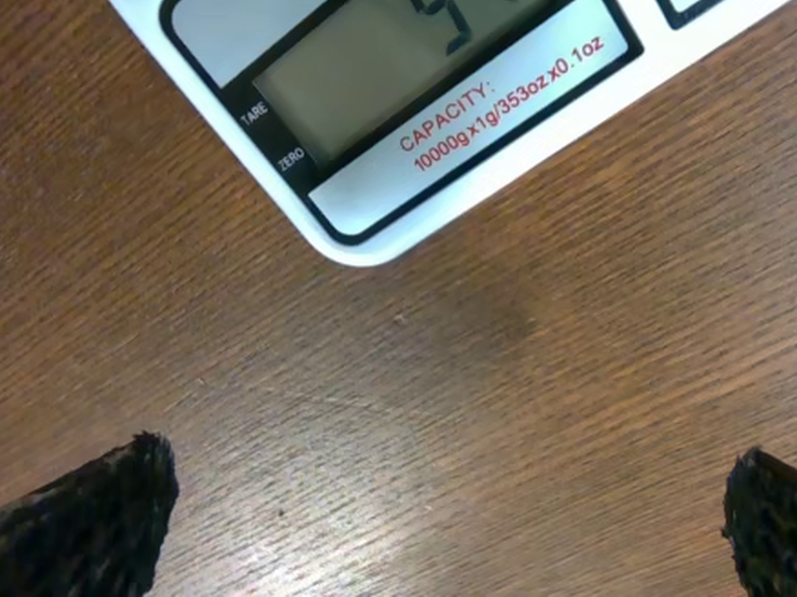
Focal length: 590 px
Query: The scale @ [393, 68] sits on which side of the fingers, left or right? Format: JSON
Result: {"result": "left"}
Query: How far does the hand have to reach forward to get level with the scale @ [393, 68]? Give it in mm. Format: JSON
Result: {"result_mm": 40}
